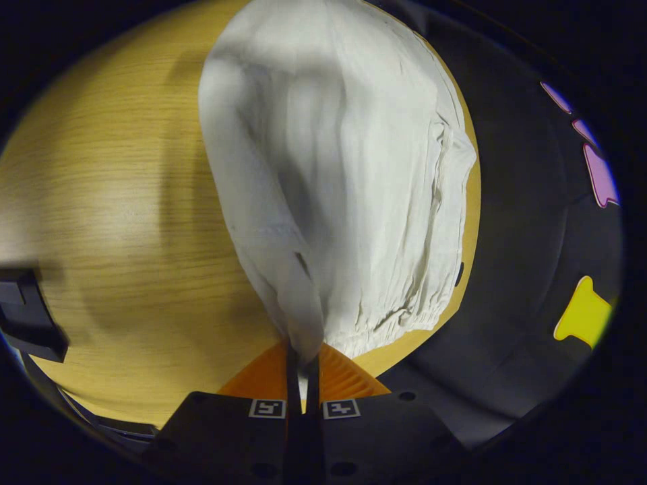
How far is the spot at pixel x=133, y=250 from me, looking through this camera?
The spot at pixel x=133, y=250 is at a depth of 0.068 meters.
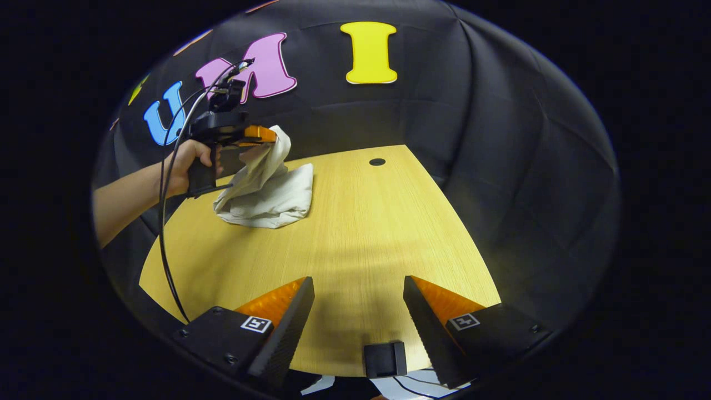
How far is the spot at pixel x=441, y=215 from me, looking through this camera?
The spot at pixel x=441, y=215 is at a depth of 0.359 meters.
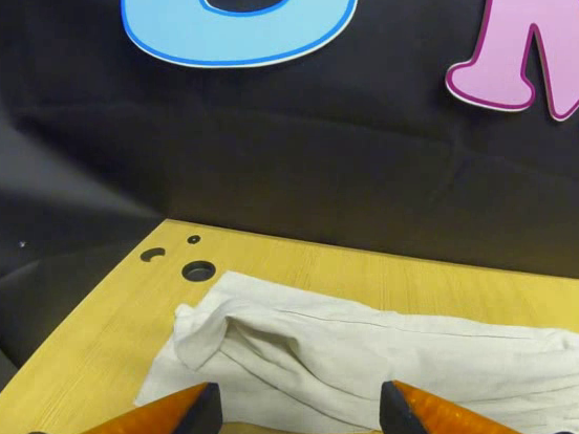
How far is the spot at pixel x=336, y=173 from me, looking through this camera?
The spot at pixel x=336, y=173 is at a depth of 0.464 meters.
